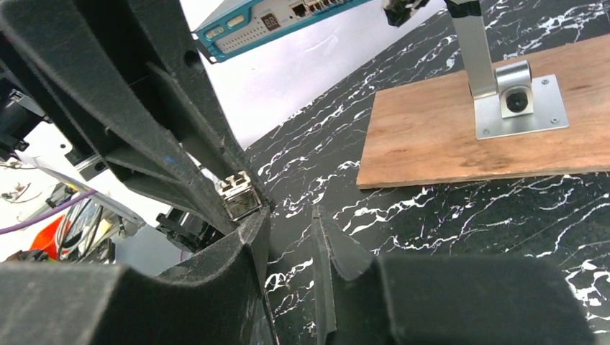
[request] If this image were rotated 180 degrees, which side of the metal bracket at (507, 93) would the gripper be on, left or right?
[reply] right
[request] From the viewpoint of someone looking out from the camera, is the wooden board at (424, 150) on their right or left?
[reply] right
